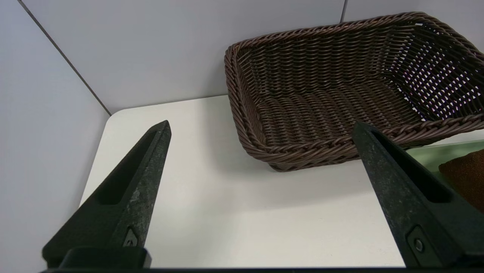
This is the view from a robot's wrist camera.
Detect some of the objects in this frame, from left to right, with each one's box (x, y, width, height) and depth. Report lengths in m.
brown wicker basket: [225, 13, 259, 158]; 0.398 m
green tray: [406, 140, 78, 41]; 0.312 m
brown sponge: [439, 149, 45, 64]; 0.267 m

